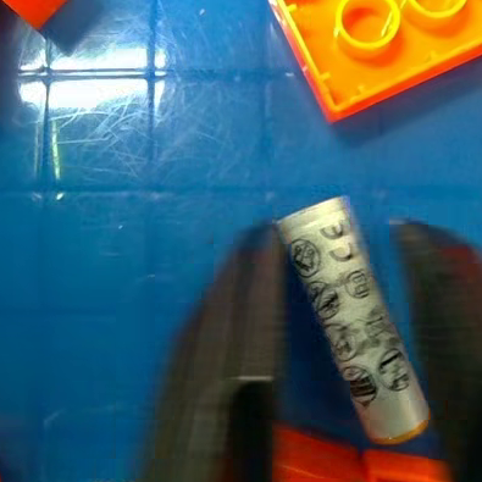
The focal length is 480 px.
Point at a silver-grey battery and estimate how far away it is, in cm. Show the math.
Pixel: (352, 316)
Edges: (310, 207), (401, 441)
Size in the image = √((401 − 310)² + (441 − 207)²) = 251 px
True size ≈ 5.1 cm
Depth = focal length × true size / size in the image = 480 × 5.1 / 251 = 9.8 cm
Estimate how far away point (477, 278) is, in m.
0.07
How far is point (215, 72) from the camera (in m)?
0.12
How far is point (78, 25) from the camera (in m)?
0.12
